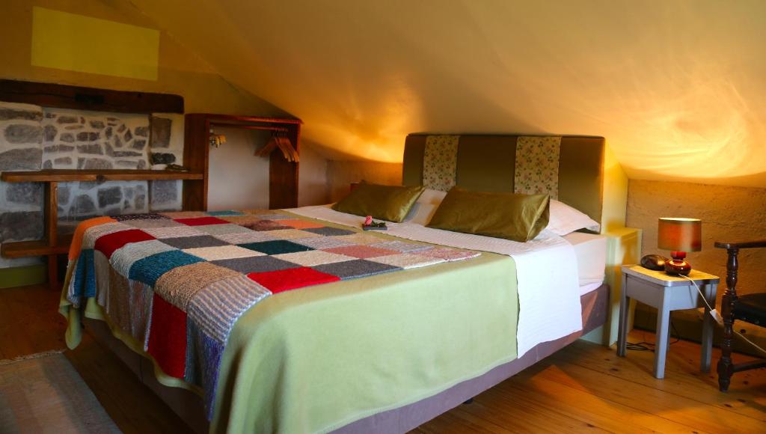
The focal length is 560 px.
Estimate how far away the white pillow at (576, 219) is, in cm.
329.0
